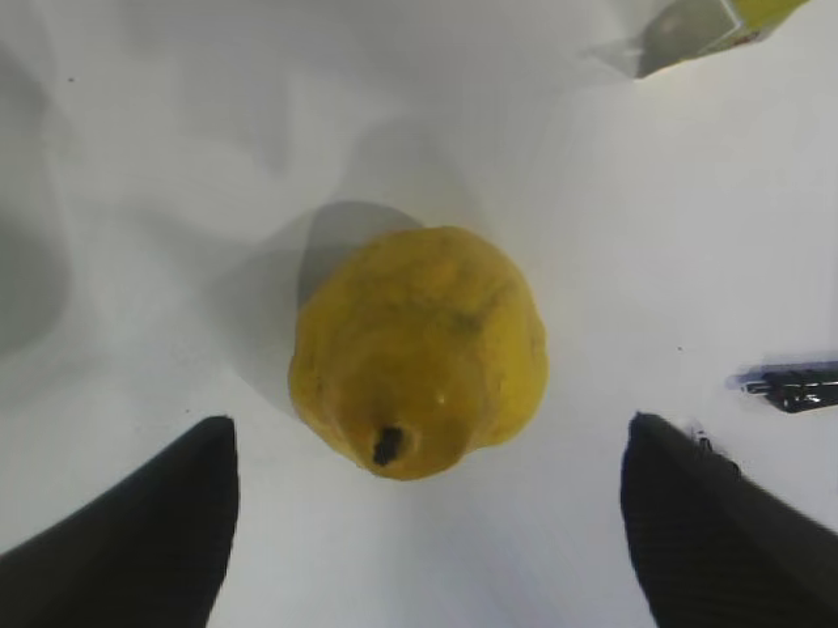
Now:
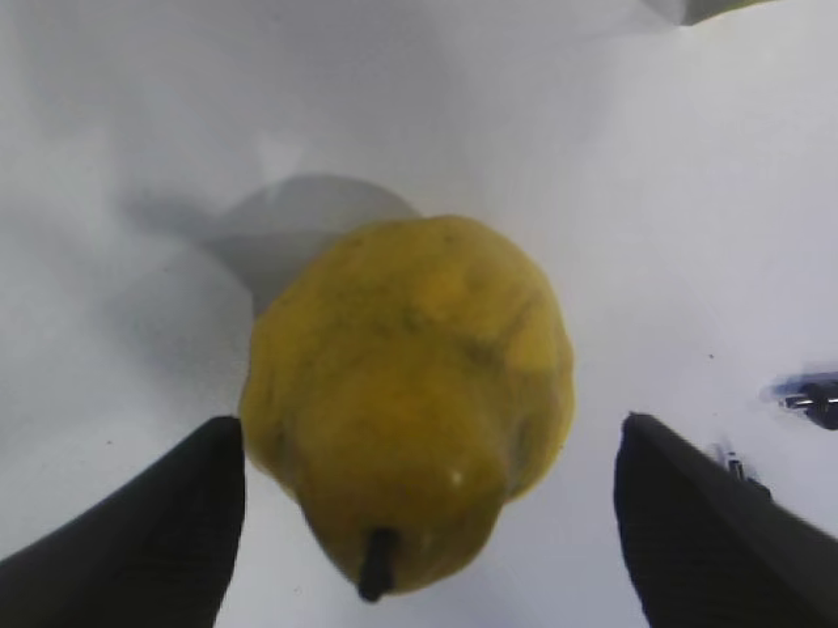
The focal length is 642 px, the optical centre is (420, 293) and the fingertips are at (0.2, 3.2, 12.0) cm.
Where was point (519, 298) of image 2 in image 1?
[495, 284]
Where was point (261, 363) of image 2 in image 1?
[305, 335]
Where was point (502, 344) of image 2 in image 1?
[481, 315]
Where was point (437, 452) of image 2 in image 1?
[428, 378]
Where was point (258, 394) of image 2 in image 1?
[304, 358]
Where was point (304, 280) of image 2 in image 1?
[335, 276]
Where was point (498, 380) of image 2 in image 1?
[477, 339]
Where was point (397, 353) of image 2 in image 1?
[402, 320]
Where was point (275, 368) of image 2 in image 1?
[315, 338]
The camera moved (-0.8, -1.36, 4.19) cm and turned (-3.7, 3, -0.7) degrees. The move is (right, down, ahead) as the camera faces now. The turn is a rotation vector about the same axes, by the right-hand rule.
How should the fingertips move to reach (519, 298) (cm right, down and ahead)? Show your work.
Match in image 1: (495, 284)
Lens distortion: small
Without the rotation = (495, 284) rotated by (3.7, -3, 0.7) degrees = (462, 243)
Disparity in x = 462 - 519 = -57 px
Pixels from centre = 462 - 420 = 42 px
Depth = (focal length * move right - pixels from centre * move ahead) / disparity = (642 * (-0.8) - 42 * 4.19) / (-57) = (-513.6 - 175.98) / (-57) = -689.58 / (-57) = 12.1 cm
Right of the camera = (x - centre x) * depth / focal length = (519 - 420) * 12.1 / 642 = 1.9 cm
Down from the camera = (y - centre y) * depth / focal length = (298 - 293) * 12.1 / 642 = 0.1 cm
Offset = (right, down, depth) - fingertips = (1.9, 0.1, 12.1) - (0.2, 3.2, 12.0) = (1.7, -3.1, 0.1) cm
Between the fingers? no
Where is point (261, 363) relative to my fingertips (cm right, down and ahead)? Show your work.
Match in image 1: (305, 335)
Lens distortion: small
Without the rotation = (305, 335) rotated by (3.7, -3, 0.7) degrees = (270, 292)
Disparity in y = 292 - 363 = -71 px
Pixels from centre = 292 - 293 = -1 px
Depth = (focal length * move down - pixels from centre * move ahead) / disparity = (642 * (-1.36) - (-1) * 4.19) / (-71) = (-873.12 - (-4.19)) / (-71) = -868.93 / (-71) = 12.2 cm
Right of the camera = (x - centre x) * depth / focal length = (261 - 420) * 12.2 / 642 = -3.0 cm
Down from the camera = (y - centre y) * depth / focal length = (363 - 293) * 12.2 / 642 = 1.3 cm
Offset = (right, down, depth) - fingertips = (-3.0, 1.3, 12.2) - (0.2, 3.2, 12.0) = (-3.2, -1.9, 0.2) cm
Between the fingers? maybe
